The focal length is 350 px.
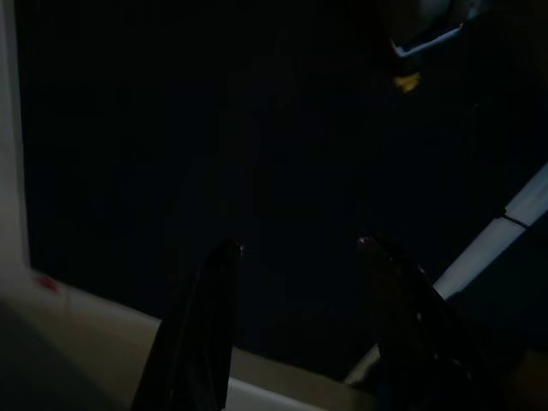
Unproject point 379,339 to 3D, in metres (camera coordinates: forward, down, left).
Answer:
(0.090, 0.035, -0.027)

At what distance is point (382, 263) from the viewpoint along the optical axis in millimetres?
93

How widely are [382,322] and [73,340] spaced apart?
1.009 m

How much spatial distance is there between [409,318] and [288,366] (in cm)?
84.7

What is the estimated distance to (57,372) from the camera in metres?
0.925

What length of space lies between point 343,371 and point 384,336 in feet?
2.757

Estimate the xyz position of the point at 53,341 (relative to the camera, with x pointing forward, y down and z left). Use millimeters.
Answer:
(886, 350, 575)

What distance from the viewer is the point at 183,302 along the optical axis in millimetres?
76

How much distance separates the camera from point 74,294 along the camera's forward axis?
32.62 inches

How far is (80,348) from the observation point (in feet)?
2.905

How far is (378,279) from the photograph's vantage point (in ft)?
0.309

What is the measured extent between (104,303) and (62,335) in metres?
0.169

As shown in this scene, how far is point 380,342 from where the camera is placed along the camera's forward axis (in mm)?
89

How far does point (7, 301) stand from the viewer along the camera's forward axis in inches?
33.61

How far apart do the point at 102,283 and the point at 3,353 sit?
0.378m

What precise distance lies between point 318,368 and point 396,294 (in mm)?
846

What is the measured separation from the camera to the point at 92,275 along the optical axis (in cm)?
80.9

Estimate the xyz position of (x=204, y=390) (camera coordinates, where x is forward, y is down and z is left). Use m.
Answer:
(0.071, 0.038, 0.015)
